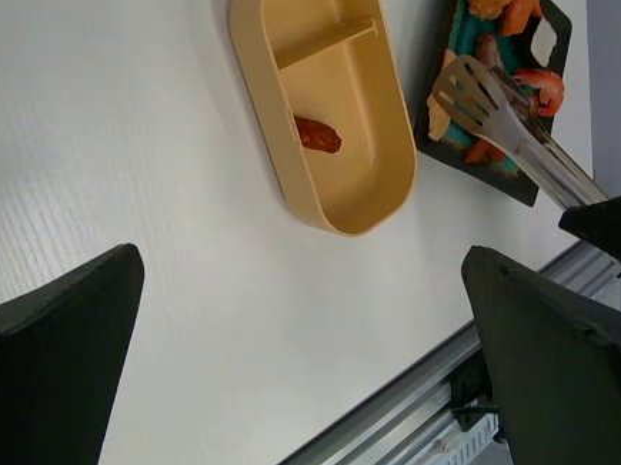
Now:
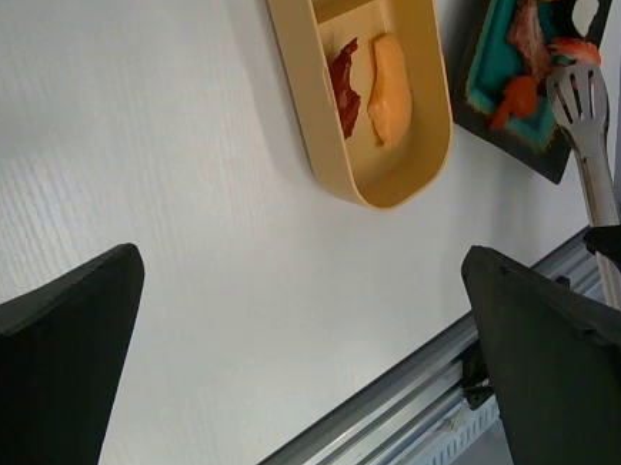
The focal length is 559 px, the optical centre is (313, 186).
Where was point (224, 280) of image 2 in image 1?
[207, 306]
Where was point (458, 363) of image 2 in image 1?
[446, 384]
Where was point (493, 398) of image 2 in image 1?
[486, 418]
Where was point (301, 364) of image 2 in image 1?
[286, 387]
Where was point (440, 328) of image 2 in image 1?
[424, 351]
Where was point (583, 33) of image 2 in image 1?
[543, 64]
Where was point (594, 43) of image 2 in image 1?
[557, 72]
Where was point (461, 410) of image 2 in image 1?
[452, 432]
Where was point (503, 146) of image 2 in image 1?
[471, 172]
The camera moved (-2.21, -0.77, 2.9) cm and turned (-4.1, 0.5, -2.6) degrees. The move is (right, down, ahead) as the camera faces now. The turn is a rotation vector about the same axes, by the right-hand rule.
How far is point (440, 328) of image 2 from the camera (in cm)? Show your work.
Same point in image 1: (424, 351)
Lens distortion: small
Corrected for the turn = (424, 351) rotated by (4.1, -0.5, 2.6) degrees = (410, 313)
Disparity in x = 410 - 440 = -30 px
Pixels from centre = 410 - 313 = 97 px
Depth = (focal length * move right - pixels from centre * move ahead) / disparity = (559 * (-2.21) - 97 * 2.9) / (-30) = (-1235.39 - 281.3) / (-30) = -1516.69 / (-30) = 50.6 cm
